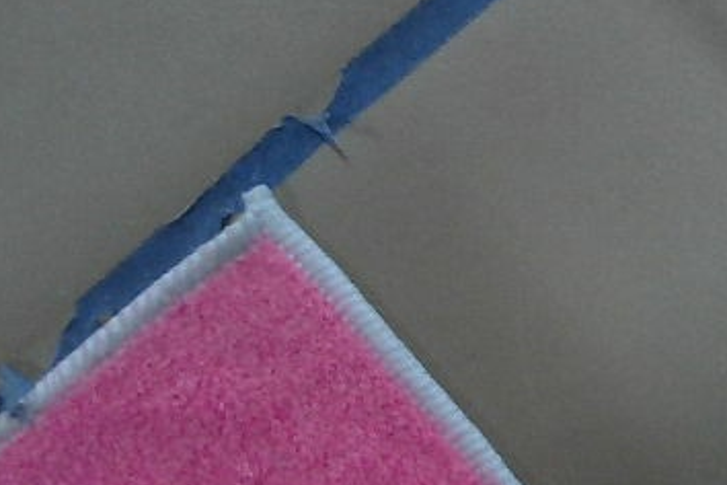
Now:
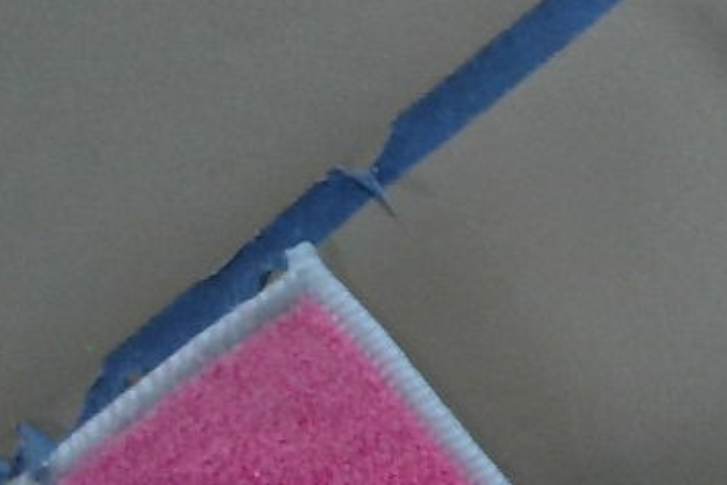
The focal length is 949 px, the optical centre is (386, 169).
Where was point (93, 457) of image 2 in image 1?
[67, 394]
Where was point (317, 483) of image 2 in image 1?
[278, 415]
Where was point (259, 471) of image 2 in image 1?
[224, 404]
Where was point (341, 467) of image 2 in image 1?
[301, 398]
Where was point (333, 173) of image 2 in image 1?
[287, 120]
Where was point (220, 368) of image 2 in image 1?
[184, 307]
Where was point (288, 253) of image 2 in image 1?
[245, 196]
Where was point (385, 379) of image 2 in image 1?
[339, 314]
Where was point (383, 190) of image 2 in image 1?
[334, 134]
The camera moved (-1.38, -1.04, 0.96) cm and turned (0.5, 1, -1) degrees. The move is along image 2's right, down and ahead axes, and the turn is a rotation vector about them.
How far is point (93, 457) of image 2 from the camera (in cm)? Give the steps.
Same point in image 1: (67, 394)
Lens distortion: small
Without the rotation = (67, 394) rotated by (-0.5, -1, 1) degrees = (44, 398)
Disparity in y = 398 − 457 = -59 px
Pixels from centre = 398 − 169 = 229 px
Depth = (focal length × move down − pixels from centre × move ahead) ÷ disparity = (949 × (-1.04) − 229 × 0.96) ÷ (-59) = (-986.96 − 219.84) ÷ (-59) = -1206.8 ÷ (-59) = 20.5 cm
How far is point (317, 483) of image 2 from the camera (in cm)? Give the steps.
Same point in image 1: (278, 415)
Lens distortion: small
Without the rotation = (278, 415) rotated by (-0.5, -1, 1) degrees = (257, 422)
Disparity in y = 422 − 483 = -61 px
Pixels from centre = 422 − 169 = 253 px
Depth = (focal length × move down − pixels from centre × move ahead) ÷ disparity = (949 × (-1.04) − 253 × 0.96) ÷ (-61) = (-986.96 − 242.88) ÷ (-61) = -1229.84 ÷ (-61) = 20.2 cm
